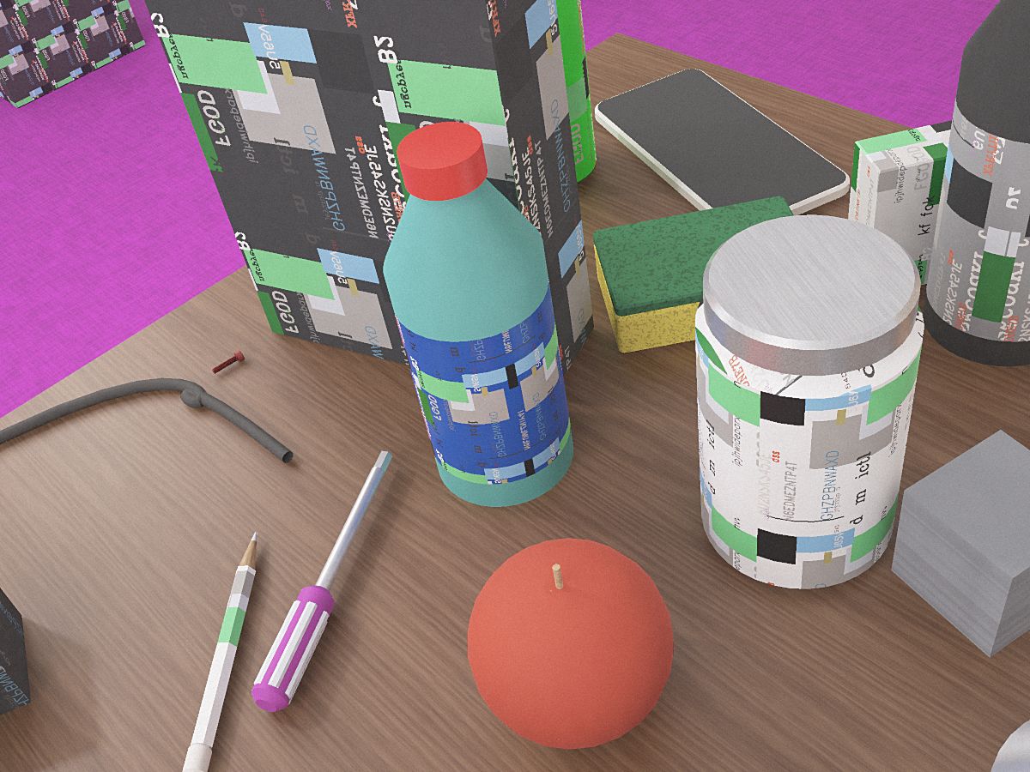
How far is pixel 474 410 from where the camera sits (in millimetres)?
433

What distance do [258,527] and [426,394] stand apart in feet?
0.348

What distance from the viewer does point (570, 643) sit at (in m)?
0.350

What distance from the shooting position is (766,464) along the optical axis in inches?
14.77

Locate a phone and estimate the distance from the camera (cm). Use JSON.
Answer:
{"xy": [717, 145], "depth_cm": 63.4}

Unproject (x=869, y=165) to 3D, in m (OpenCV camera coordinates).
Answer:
(0.159, -0.099, 0.495)

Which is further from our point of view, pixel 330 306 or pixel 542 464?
pixel 330 306

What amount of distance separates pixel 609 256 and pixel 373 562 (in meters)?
0.189

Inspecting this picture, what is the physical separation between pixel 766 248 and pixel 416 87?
0.486 feet

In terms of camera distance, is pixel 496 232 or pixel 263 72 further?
pixel 263 72

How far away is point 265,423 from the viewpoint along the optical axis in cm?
53.2

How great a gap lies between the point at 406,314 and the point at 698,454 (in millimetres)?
149

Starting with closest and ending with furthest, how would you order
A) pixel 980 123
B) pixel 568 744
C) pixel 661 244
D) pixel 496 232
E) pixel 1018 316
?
pixel 568 744 < pixel 496 232 < pixel 980 123 < pixel 1018 316 < pixel 661 244

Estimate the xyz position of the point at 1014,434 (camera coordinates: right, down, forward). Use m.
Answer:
(0.209, 0.020, 0.464)

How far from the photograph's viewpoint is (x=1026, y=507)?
1.245 feet

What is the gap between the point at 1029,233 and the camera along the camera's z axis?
0.442 metres

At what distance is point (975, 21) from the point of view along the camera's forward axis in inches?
78.47

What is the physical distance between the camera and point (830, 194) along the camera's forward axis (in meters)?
0.590
